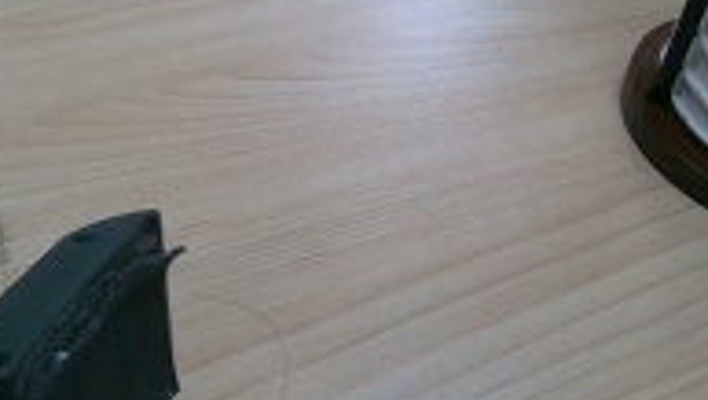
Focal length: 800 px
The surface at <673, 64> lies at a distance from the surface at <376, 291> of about 4.9 inches.
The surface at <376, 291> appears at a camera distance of 8.7 inches.
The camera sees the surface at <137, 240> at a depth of 3.5 inches.
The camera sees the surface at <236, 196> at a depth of 9.5 inches.
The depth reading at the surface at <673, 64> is 10.0 inches.
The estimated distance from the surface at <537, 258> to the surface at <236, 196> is 3.6 inches.
